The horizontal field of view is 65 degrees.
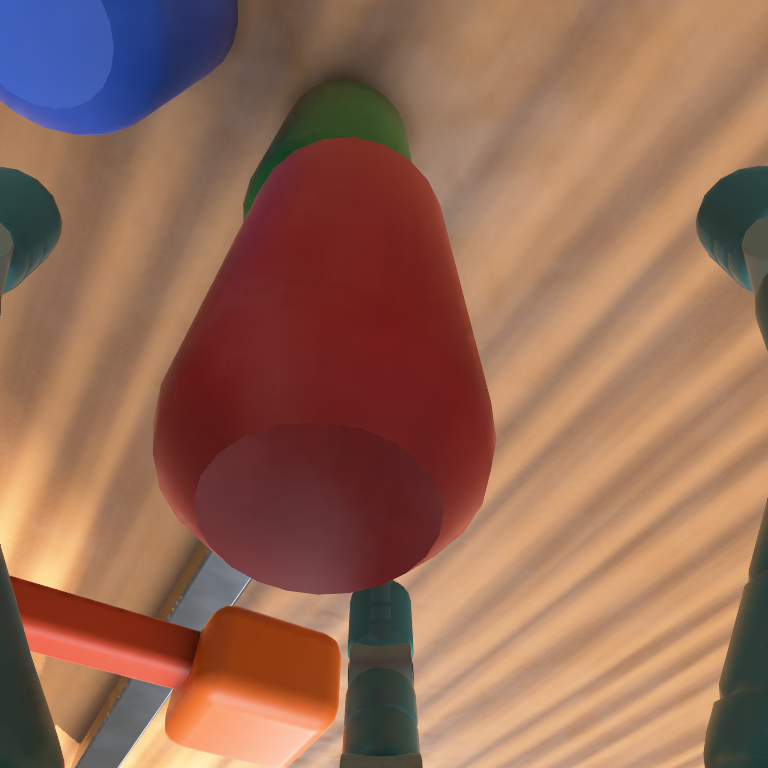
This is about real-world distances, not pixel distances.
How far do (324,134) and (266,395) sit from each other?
11.9 centimetres

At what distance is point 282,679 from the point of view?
0.194 metres

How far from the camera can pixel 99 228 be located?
11.20 inches

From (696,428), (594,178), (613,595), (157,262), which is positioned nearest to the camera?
(594,178)

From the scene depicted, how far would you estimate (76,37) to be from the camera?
0.478 ft

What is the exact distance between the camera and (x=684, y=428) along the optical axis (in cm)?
35.9

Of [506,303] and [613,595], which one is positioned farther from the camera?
[613,595]

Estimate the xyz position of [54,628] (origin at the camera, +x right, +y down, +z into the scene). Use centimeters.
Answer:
(-10.1, 7.5, 18.4)

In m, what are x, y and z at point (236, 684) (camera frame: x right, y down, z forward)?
(-0.046, 0.093, 0.186)

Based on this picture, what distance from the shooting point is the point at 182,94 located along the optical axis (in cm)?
25.2

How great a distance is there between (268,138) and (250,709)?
0.222 m

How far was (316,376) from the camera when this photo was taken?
78mm

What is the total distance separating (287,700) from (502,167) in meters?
0.229

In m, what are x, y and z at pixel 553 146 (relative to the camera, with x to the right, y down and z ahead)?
(0.075, -0.105, 0.265)

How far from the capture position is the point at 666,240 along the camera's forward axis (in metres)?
0.291

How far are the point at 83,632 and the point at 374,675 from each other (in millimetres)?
99

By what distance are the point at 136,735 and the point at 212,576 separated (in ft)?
0.750

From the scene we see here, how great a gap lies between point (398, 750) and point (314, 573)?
0.063 meters

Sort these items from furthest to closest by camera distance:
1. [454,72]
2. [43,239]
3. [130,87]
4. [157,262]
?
[157,262]
[454,72]
[130,87]
[43,239]

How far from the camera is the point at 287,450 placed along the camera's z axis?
80 millimetres

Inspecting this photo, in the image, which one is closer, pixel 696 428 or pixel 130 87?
pixel 130 87

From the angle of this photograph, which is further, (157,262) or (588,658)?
(588,658)

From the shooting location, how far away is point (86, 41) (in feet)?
0.480
